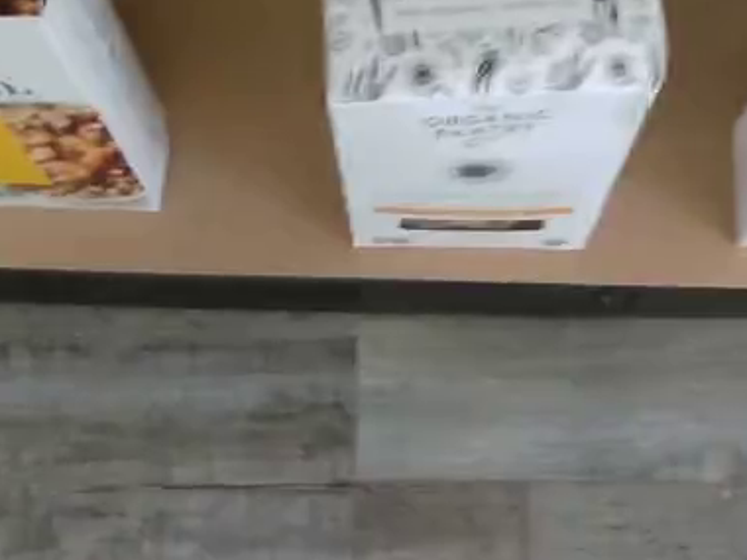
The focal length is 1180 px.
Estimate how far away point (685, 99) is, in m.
0.621
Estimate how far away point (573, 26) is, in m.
0.431
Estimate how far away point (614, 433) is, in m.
0.668
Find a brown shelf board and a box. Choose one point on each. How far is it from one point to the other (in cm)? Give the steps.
Brown shelf board: at (225, 34), depth ≈ 63.8 cm
Box: at (496, 71), depth ≈ 43.4 cm
Offset across the image ≈ 14.7 cm
Depth offset = 63.8 − 43.4 = 20.4 cm
Distance = √(offset across the image² + depth offset²) = √(14.7² + 20.4²) = 25.1 cm
